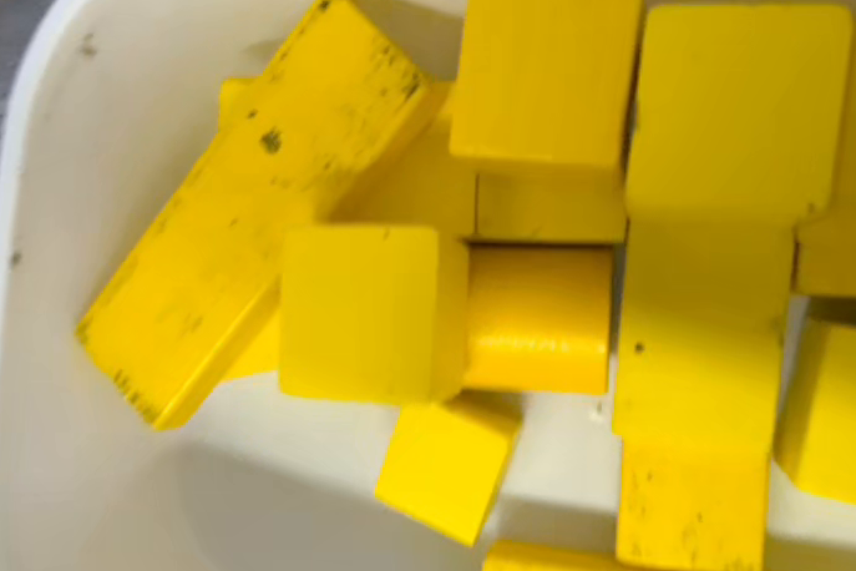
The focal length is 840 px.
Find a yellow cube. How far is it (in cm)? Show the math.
Position in the image: (556, 21)
Endpoints: (458, 61), (633, 77)
Size in pixels = √((633 - 458)² + (77 - 61)²) = 176 px
Real size ≈ 2.9 cm
Depth = focal length × real size / size in pixels = 840 × 2.9 / 176 = 13.8 cm
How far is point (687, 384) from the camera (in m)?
0.16
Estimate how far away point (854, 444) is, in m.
0.15
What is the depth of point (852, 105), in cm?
12.6
